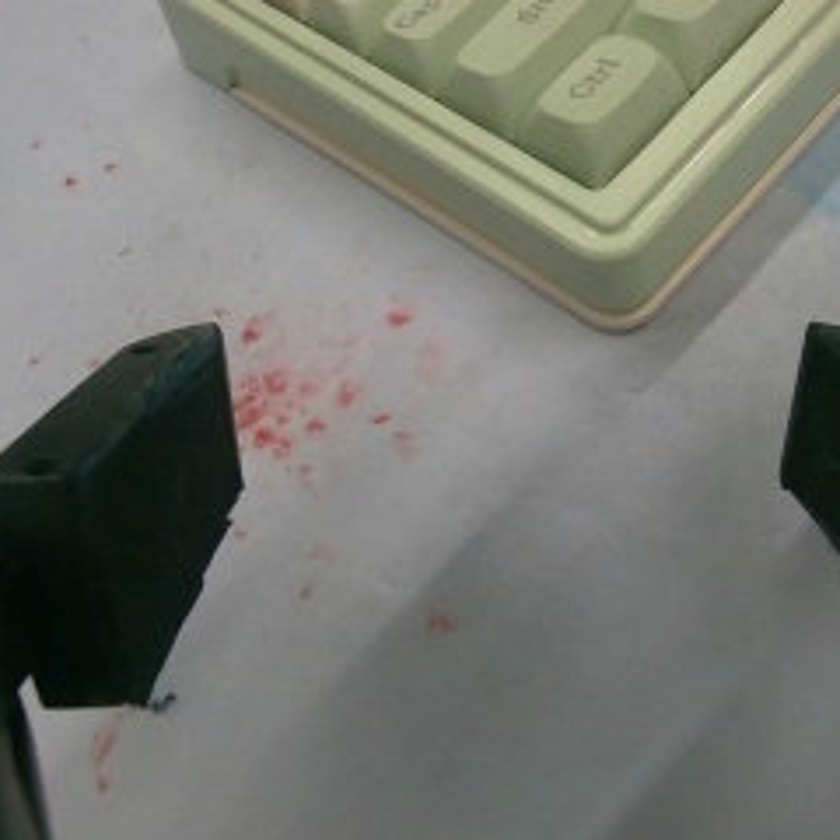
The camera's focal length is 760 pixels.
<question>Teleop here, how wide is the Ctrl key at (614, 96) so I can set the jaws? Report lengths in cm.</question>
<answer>Approx. 2.2 cm.</answer>
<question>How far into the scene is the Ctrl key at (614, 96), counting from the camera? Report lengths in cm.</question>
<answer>Approx. 11.4 cm.</answer>
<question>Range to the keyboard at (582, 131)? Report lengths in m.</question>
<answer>Approx. 0.113 m.</answer>
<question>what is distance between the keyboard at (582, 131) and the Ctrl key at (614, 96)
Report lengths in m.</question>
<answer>Approx. 0.007 m.</answer>
